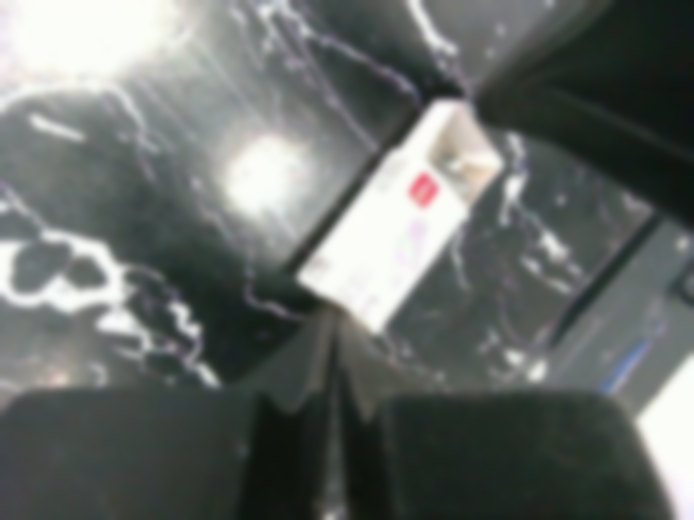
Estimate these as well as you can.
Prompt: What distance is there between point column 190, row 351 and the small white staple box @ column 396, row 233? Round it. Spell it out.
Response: Seven centimetres

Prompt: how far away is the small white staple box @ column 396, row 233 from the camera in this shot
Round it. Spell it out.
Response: Thirteen centimetres

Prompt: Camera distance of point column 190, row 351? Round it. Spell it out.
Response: Thirteen centimetres

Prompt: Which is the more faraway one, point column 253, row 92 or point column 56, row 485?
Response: Point column 253, row 92

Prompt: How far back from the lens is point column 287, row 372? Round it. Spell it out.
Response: Nine centimetres

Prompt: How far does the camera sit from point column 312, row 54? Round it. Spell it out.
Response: Twelve centimetres

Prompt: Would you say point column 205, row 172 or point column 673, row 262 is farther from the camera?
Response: Point column 673, row 262

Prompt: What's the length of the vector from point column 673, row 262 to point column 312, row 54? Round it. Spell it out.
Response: Twenty-four centimetres

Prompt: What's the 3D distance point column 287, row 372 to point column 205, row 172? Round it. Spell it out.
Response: Six centimetres

